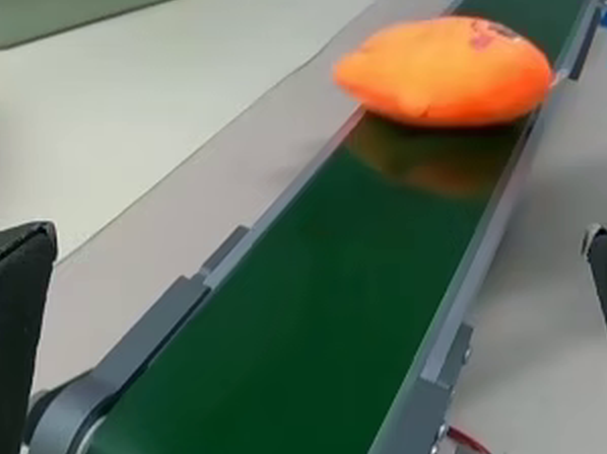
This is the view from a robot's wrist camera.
- the bright orange toy at (439, 71) width, estimated (inches): 2
- viewer distance to the bright orange toy at (439, 71) (inches): 15
- true length of the bright orange toy at (439, 71) (inches): 4
